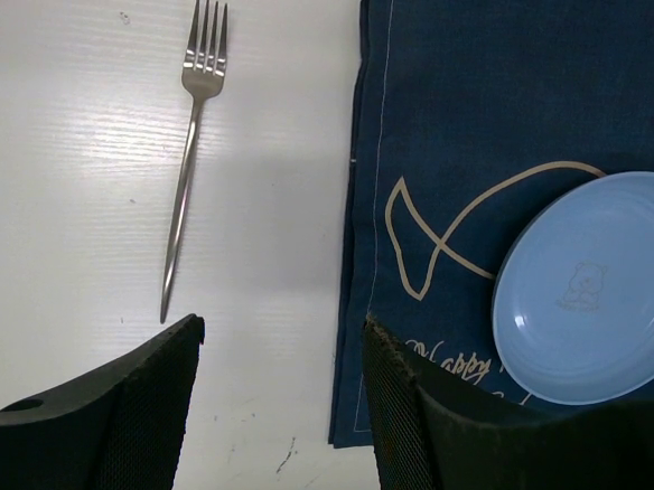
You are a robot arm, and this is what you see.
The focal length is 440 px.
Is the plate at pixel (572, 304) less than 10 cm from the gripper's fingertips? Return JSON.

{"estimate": false}

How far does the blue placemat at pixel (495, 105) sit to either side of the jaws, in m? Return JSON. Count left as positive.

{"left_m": -0.149}

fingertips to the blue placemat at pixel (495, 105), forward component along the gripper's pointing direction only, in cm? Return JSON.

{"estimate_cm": 21.3}

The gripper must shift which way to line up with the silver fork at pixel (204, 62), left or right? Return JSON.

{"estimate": "left"}

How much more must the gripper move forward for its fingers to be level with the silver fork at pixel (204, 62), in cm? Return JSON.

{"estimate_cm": 20.4}

